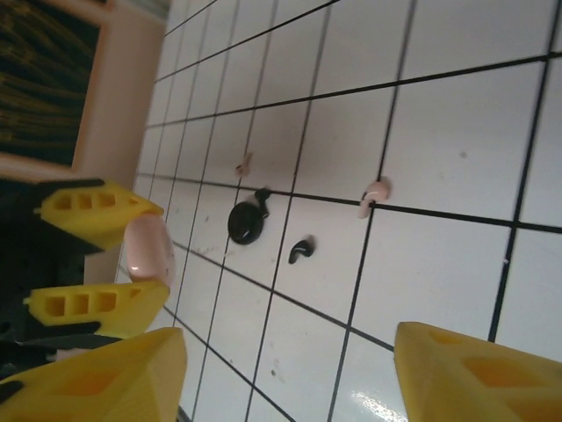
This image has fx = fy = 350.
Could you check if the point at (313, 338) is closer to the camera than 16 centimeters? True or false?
False
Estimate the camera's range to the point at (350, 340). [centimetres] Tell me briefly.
I'd estimate 27.5 centimeters.
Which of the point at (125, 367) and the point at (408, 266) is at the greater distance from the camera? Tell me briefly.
The point at (408, 266) sits farther back.
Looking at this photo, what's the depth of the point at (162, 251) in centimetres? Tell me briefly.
I'd say 19.5 centimeters.
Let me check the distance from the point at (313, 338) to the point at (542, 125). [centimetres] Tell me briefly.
Somewhere around 22.8 centimeters.
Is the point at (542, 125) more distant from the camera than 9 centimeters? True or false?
True
